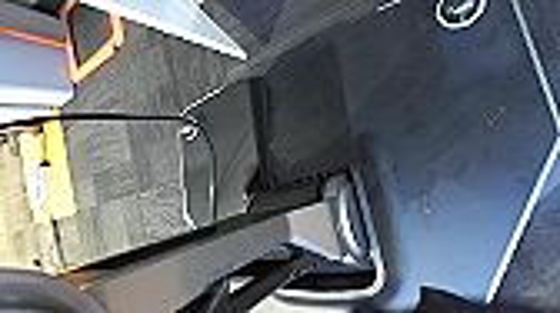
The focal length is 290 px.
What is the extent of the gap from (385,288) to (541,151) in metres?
0.254

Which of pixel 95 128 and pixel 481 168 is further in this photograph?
pixel 95 128

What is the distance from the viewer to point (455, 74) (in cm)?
38.2

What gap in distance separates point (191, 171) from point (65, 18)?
1458 millimetres

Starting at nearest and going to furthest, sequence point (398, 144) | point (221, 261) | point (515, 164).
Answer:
point (221, 261), point (515, 164), point (398, 144)

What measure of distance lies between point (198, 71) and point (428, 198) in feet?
2.840

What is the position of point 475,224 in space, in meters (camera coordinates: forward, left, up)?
(0.357, -0.250, -0.081)

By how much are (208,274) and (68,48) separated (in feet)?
5.705

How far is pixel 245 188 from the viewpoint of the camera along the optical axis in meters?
0.566

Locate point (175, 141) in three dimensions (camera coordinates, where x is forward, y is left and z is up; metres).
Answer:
(1.095, 0.365, 0.066)

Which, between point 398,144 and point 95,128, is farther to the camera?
point 95,128

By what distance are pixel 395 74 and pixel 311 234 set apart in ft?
0.877

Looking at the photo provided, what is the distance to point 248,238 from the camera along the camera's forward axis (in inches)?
10.06

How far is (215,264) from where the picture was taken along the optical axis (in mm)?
221

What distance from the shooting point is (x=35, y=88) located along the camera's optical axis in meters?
1.340

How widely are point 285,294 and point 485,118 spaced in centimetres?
38.6

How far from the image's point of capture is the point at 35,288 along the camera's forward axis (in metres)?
0.118

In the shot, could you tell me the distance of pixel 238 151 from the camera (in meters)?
0.589

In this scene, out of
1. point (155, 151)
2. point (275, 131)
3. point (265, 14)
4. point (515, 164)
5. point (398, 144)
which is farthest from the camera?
point (155, 151)

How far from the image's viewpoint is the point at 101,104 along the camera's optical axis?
1359 millimetres

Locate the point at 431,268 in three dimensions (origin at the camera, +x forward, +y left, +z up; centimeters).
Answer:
(38.0, -20.9, -14.3)

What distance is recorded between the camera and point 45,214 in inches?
68.73

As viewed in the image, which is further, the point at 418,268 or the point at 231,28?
the point at 231,28
